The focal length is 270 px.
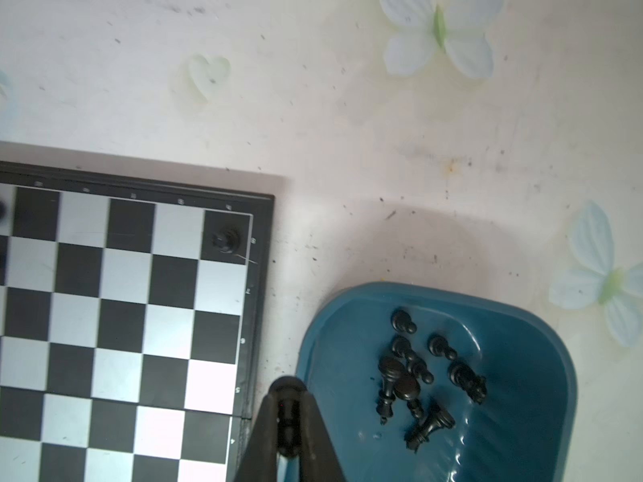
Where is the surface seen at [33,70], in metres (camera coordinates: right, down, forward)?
(-0.234, -0.131, 0.198)

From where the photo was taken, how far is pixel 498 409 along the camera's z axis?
0.212 meters

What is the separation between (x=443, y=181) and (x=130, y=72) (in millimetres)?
268

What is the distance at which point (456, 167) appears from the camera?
239 millimetres

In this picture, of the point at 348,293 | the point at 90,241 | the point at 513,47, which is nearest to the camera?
the point at 348,293

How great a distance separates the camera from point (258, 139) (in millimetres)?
219

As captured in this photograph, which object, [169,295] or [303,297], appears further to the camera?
[303,297]

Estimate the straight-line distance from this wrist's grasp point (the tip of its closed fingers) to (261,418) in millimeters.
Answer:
20

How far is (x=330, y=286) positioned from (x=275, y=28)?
201mm

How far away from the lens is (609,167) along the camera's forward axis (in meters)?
0.254

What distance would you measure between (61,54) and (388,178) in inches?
11.08

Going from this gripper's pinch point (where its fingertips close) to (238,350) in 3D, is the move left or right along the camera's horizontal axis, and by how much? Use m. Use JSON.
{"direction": "left", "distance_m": 0.050}

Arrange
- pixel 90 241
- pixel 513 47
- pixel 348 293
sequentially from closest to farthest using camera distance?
pixel 348 293, pixel 90 241, pixel 513 47

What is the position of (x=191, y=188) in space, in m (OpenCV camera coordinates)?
(-0.097, -0.036, 0.191)

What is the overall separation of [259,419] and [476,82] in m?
0.275

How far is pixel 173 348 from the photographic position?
0.187 m

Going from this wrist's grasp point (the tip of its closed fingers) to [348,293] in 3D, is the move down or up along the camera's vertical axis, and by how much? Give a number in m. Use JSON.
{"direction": "up", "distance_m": 0.026}

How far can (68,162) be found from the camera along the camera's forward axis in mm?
199

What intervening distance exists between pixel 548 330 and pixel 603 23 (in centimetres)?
24.3

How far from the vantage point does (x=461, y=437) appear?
0.752 ft

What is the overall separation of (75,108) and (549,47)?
0.385m

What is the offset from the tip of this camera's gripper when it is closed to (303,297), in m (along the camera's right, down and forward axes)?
(-0.003, -0.011, 0.130)

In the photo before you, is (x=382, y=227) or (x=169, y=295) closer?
(x=169, y=295)

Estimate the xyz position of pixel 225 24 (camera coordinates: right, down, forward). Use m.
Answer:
(-0.079, -0.163, 0.218)

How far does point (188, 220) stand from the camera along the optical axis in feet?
0.626

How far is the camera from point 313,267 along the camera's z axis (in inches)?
8.75

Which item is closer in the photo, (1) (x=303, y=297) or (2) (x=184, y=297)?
(2) (x=184, y=297)
